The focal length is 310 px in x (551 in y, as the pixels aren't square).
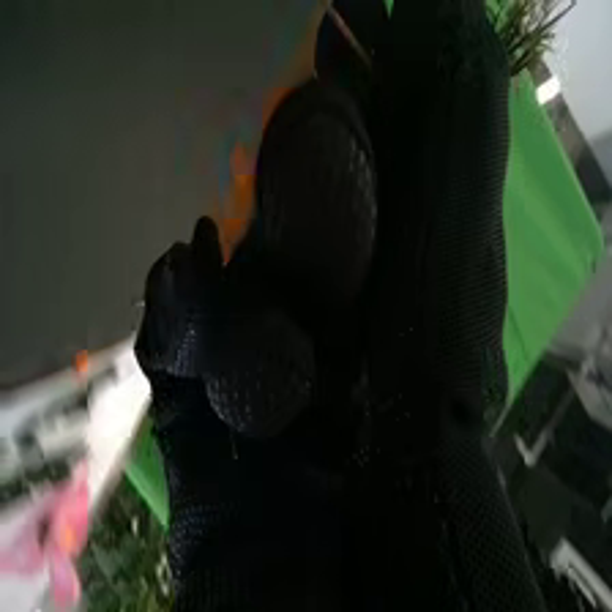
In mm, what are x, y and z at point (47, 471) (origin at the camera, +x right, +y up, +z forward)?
(-208, -75, 244)

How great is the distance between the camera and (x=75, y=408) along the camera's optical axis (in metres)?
0.24

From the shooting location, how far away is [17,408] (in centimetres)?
17.7

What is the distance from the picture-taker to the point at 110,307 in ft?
0.71

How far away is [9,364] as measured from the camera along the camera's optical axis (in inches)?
6.19

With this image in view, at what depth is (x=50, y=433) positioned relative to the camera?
222 millimetres

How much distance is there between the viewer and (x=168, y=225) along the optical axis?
23.6cm

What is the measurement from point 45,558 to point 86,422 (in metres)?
0.08

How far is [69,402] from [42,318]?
0.08 meters

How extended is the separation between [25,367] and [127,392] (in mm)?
161

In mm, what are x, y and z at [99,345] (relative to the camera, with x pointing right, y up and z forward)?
(-155, -17, 228)

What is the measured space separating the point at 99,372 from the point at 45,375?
0.208ft

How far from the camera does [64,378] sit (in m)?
0.20

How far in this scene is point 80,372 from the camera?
0.22 m

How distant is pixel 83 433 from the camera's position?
27.4cm

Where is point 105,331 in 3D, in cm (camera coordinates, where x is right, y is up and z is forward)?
(-15.0, -1.2, 22.6)
